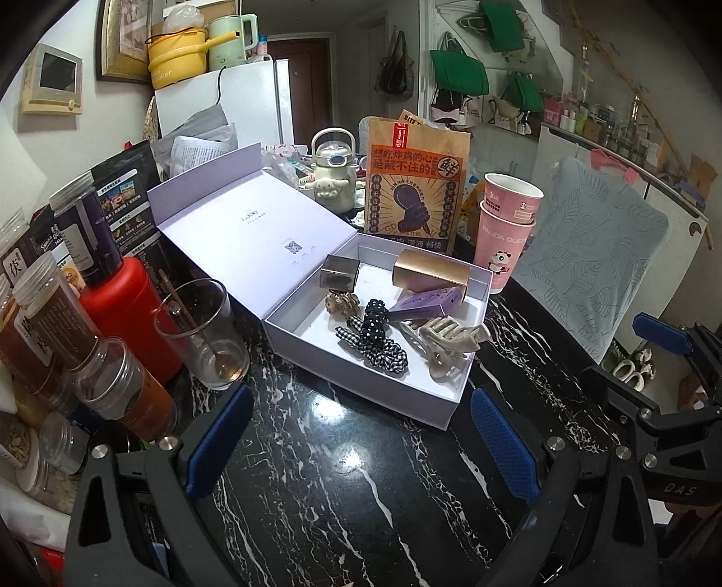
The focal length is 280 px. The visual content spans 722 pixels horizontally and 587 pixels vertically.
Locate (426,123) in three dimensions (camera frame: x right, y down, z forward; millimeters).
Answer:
(98, -270, 339)

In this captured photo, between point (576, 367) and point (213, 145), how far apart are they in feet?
2.510

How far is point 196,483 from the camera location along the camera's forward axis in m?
0.056

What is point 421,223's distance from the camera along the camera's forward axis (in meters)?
0.422

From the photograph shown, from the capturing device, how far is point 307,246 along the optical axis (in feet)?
1.238

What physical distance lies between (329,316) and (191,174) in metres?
0.295

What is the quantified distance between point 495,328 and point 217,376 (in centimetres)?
36.6

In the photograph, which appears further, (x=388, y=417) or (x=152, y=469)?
(x=388, y=417)

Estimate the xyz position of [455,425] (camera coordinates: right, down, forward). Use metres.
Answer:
(0.101, 0.127, 0.263)

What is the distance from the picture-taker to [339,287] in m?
0.337

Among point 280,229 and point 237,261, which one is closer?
point 237,261

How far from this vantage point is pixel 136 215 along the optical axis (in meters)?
0.274

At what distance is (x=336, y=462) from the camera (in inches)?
9.38

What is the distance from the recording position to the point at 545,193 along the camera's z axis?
133.8 cm

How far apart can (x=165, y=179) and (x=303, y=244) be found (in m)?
0.448

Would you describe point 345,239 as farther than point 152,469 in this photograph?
Yes

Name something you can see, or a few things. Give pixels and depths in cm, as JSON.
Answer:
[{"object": "lid", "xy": [252, 217], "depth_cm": 37.0}]

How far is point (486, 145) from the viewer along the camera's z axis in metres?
1.936
